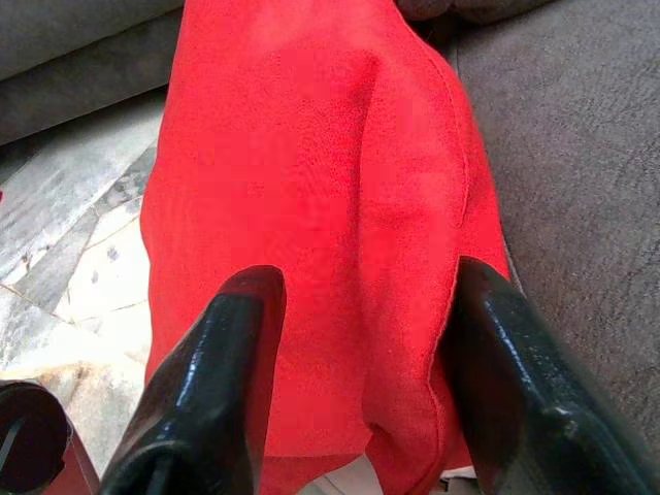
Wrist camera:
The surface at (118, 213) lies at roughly 79.9 cm from the camera.
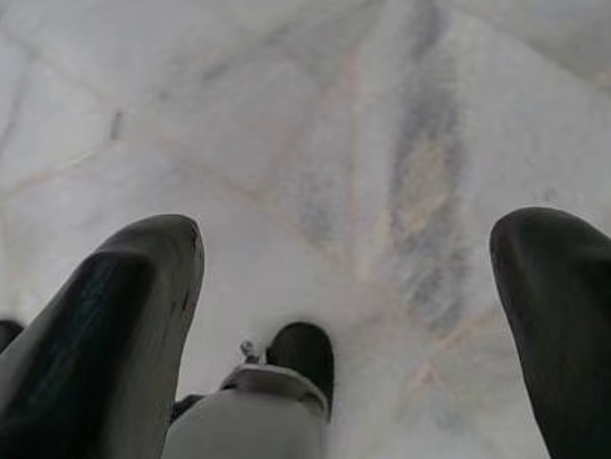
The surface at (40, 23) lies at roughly 68.5 cm from the camera.
